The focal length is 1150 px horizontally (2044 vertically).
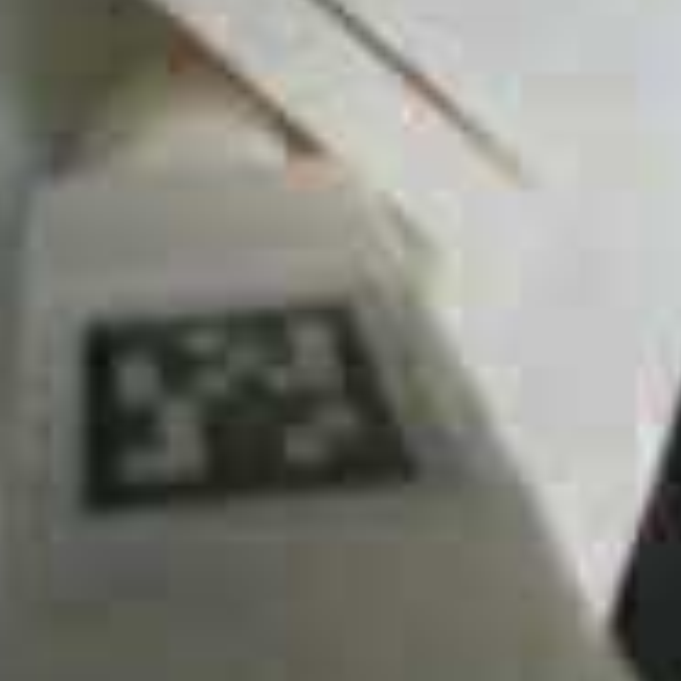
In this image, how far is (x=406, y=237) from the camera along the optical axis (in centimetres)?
11.6

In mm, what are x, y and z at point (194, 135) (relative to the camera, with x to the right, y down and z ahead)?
(-15, -12, 117)

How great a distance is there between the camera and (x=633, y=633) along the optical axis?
0.531ft

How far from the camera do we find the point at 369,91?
114 millimetres

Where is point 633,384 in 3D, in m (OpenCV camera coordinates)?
(0.029, 0.002, 0.123)

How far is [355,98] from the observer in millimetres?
113

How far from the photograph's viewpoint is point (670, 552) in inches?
6.32

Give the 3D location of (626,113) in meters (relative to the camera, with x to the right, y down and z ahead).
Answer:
(0.028, -0.013, 0.118)

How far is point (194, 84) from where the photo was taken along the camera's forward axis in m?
0.119

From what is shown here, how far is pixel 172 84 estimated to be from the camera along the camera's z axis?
119 millimetres

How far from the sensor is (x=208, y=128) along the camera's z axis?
4.61 inches

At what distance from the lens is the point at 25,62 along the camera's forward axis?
133mm
